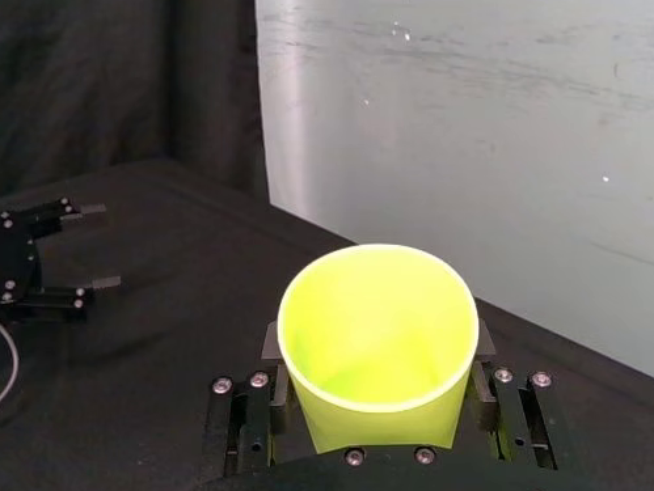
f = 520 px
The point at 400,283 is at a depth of 18.2 cm.
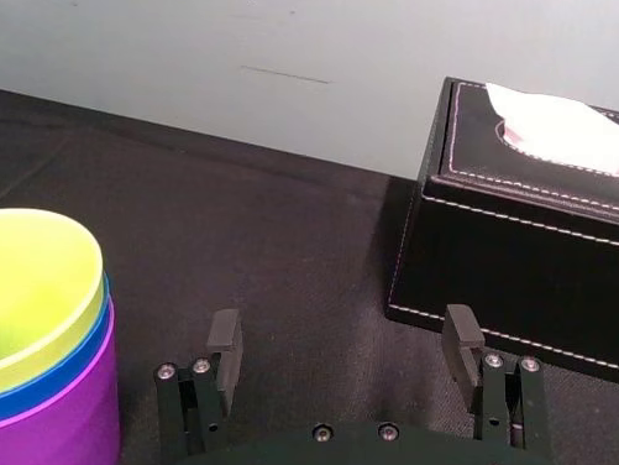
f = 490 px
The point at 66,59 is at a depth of 70.9 cm.
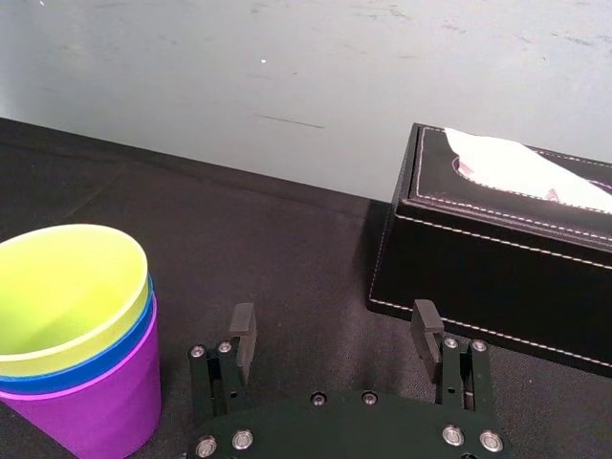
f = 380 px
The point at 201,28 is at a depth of 58.2 cm.
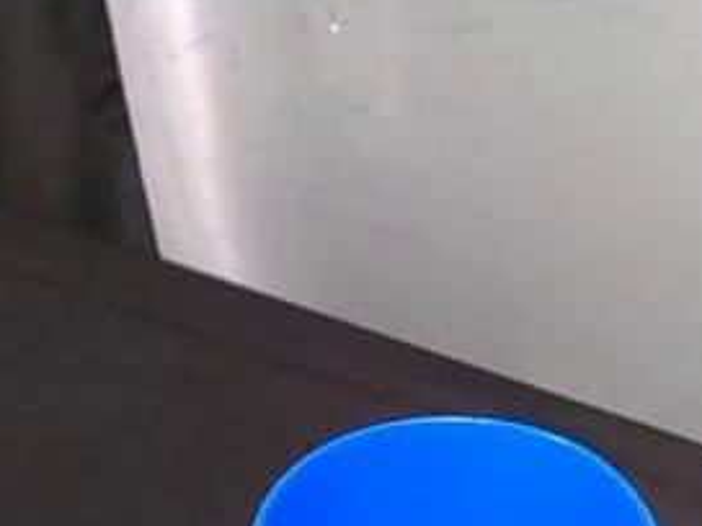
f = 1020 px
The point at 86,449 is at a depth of 47.8 cm.
